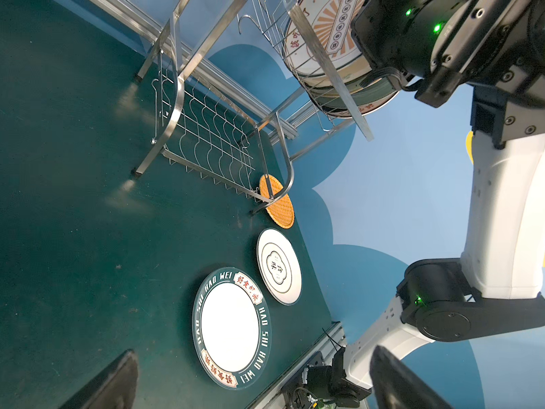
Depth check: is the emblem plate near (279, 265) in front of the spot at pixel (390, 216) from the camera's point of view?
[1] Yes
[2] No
[1] Yes
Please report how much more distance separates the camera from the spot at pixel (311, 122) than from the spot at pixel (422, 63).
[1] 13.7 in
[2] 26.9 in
[2] 26.9 in
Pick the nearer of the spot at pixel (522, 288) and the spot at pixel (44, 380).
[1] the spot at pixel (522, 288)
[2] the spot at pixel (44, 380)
[2] the spot at pixel (44, 380)
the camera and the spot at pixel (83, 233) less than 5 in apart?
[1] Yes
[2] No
[2] No
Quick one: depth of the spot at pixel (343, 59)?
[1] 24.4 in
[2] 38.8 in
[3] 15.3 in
[3] 15.3 in
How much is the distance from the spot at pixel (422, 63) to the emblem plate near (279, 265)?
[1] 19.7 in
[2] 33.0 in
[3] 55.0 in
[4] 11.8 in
[1] 19.7 in
